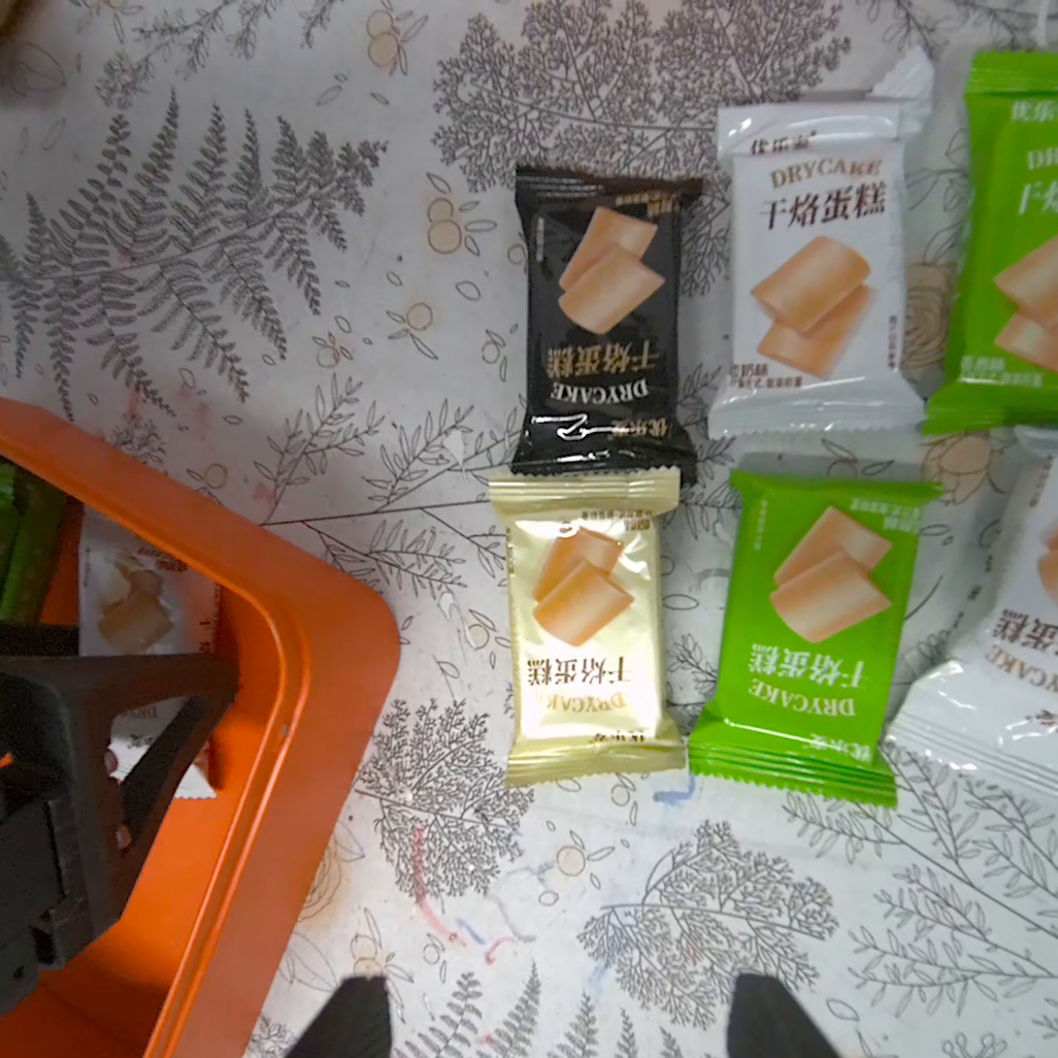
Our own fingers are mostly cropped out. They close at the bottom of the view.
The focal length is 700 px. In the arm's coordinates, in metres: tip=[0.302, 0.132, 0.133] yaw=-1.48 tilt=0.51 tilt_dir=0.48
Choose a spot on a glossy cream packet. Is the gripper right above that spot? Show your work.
Glossy cream packet: pixel (592, 724)
Going straight down, the gripper lands at: (645, 801)
Gap right in the image ≈ -0.014 m
Gap up in the image ≈ 0.022 m
Image right, in the arm's axes = (cos(yaw), sin(yaw)) = (cos(-1.48), sin(-1.48)) = (0.091, -0.996)
Image up, in the arm's axes = (-sin(yaw), cos(yaw)) = (0.996, 0.091)
Move = gap right × image right + gap up × image up = -0.014 × (0.091, -0.996) + 0.022 × (0.996, 0.091) = (0.021, 0.016) m
New position = tip + move = (0.302, 0.132) + (0.021, 0.016) = (0.323, 0.148) m
Length of the move = √(0.021² + 0.016²) = 0.026 m
Lined up (within 0.02 m)? 0.026 ≥ 0.02, so no
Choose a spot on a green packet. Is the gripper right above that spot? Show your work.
Green packet: pixel (791, 724)
Going straight down, the gripper lands at: (645, 801)
Gap right in the image ≈ 0.040 m
Gap up in the image ≈ 0.024 m
Image right, in the arm's axes = (cos(yaw), sin(yaw)) = (cos(-1.48), sin(-1.48)) = (0.091, -0.996)
Image up, in the arm's axes = (-sin(yaw), cos(yaw)) = (0.996, 0.091)
Move = gap right × image right + gap up × image up = 0.040 × (0.091, -0.996) + 0.024 × (0.996, 0.091) = (0.028, -0.038) m
New position = tip + move = (0.302, 0.132) + (0.028, -0.038) = (0.330, 0.094) m
Length of the move = √(0.028² + (-0.038)²) = 0.047 m
Lined up (within 0.02 m)? 0.047 ≥ 0.02, so no
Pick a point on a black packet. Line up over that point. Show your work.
Black packet: pixel (599, 379)
Going straight down, the gripper lands at: (645, 801)
Gap right in the image ≈ -0.011 m
Gap up in the image ≈ 0.112 m
Image right, in the arm's axes = (cos(yaw), sin(yaw)) = (cos(-1.48), sin(-1.48)) = (0.091, -0.996)
Image up, in the arm's axes = (-sin(yaw), cos(yaw)) = (0.996, 0.091)
Move = gap right × image right + gap up × image up = -0.011 × (0.091, -0.996) + 0.112 × (0.996, 0.091) = (0.111, 0.021) m
New position = tip + move = (0.302, 0.132) + (0.111, 0.021) = (0.413, 0.153) m
Length of the move = √(0.111² + 0.021²) = 0.113 m
Lined up to begin with (within 0.02 m)? 0.113 ≥ 0.02, so no
